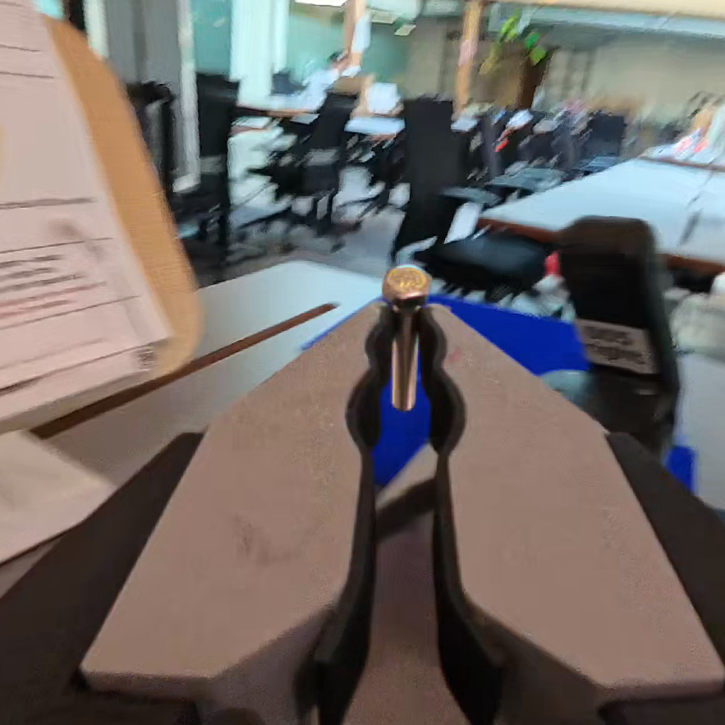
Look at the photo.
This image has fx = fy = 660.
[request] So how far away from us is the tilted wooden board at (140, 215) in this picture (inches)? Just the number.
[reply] 17.8
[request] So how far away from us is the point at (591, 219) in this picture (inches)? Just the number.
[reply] 11.5
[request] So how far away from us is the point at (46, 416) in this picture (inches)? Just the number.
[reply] 14.4
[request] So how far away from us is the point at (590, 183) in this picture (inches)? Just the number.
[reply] 121.8
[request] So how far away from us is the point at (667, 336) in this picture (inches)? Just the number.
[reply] 11.9
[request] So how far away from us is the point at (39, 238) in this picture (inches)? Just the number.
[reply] 15.4
